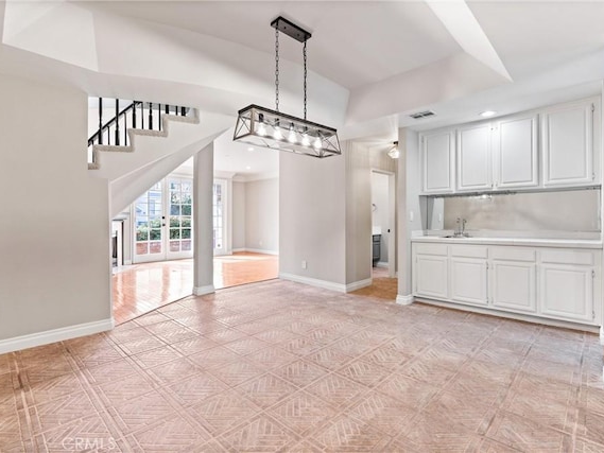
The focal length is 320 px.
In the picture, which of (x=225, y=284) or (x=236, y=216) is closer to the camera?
(x=225, y=284)

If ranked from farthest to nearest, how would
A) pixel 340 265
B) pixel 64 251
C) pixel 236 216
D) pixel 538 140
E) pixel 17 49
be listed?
pixel 236 216
pixel 340 265
pixel 538 140
pixel 64 251
pixel 17 49

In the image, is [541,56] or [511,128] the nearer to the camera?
[541,56]

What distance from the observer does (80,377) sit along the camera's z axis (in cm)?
238

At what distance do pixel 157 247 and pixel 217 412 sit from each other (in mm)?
7409

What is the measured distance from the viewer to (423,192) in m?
4.74

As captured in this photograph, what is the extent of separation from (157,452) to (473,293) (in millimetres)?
3785

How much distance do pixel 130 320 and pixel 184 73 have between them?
278 cm

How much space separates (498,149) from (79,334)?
5214 millimetres

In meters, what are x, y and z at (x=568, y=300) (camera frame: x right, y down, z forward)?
(2.79, 0.78, 3.44)

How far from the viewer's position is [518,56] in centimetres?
264

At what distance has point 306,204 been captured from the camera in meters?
5.81

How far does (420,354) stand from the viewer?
2.86 m

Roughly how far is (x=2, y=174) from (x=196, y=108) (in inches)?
77.6

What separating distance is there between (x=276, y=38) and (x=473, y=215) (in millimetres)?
3626

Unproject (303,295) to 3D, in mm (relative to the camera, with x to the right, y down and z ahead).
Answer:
(13, 1071, 4979)

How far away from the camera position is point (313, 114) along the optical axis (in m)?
3.97

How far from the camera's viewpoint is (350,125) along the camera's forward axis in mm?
4360

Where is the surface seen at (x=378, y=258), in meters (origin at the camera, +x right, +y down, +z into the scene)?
(1.85, 0.77, 7.84)

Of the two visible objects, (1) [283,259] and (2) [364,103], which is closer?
(2) [364,103]

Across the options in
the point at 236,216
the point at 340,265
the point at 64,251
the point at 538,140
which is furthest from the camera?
the point at 236,216

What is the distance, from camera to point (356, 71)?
3746 mm

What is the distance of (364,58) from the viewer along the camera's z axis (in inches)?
137
